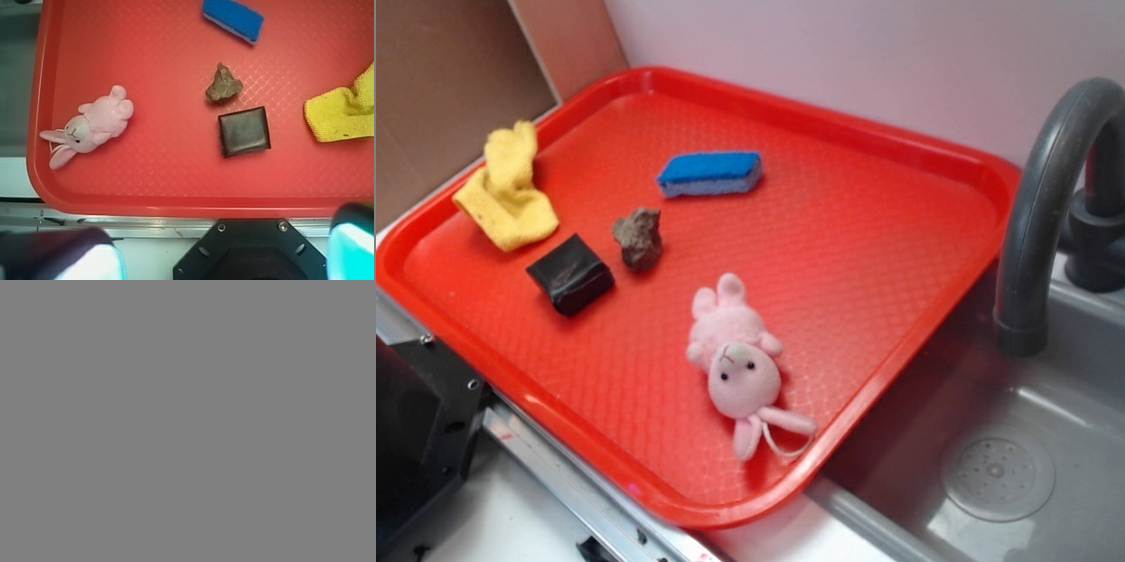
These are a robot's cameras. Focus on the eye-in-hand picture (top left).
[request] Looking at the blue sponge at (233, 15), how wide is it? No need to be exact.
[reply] 3 cm.
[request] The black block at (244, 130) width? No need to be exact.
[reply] 5 cm.
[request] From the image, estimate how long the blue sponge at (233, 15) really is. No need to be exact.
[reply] 7 cm.
